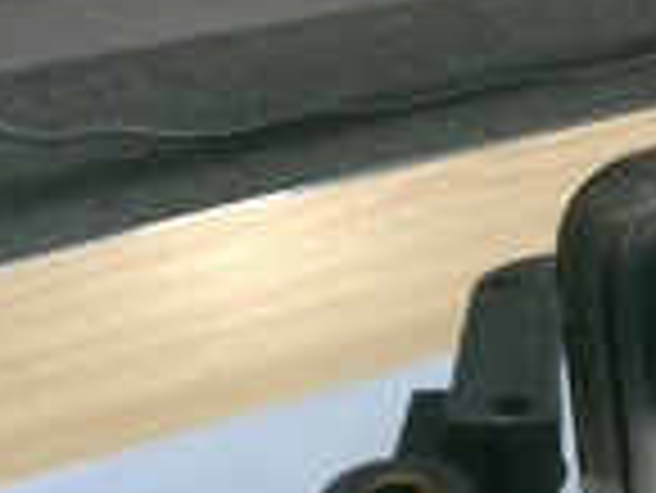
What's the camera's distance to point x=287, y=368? 29.7 cm
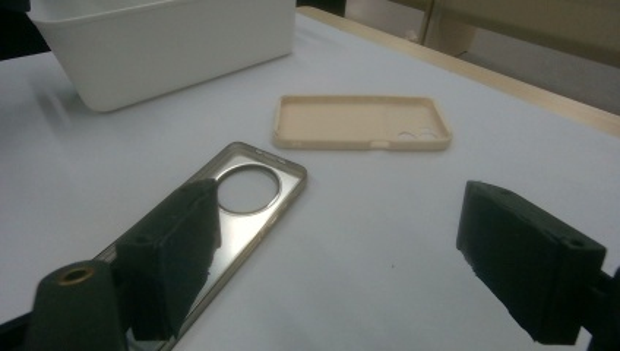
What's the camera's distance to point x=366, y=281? 19.9 cm
